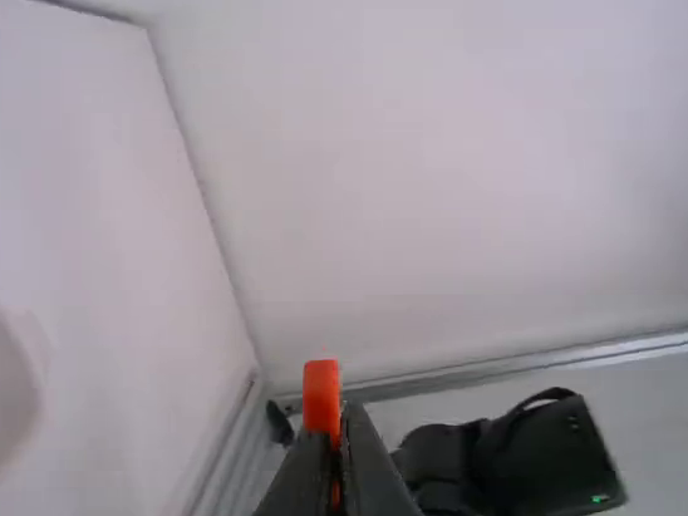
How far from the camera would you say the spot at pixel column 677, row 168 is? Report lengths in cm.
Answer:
Around 84.6cm.
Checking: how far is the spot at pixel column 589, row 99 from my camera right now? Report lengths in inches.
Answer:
It's roughly 32.5in from the lens.
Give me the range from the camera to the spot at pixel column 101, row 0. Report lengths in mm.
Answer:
It's 696mm away.
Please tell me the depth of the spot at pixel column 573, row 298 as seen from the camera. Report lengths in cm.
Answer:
About 93.6cm.
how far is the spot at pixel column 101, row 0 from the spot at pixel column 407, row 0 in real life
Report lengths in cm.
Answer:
Estimated: 47.4cm.
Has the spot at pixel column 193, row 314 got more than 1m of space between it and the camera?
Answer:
Nope
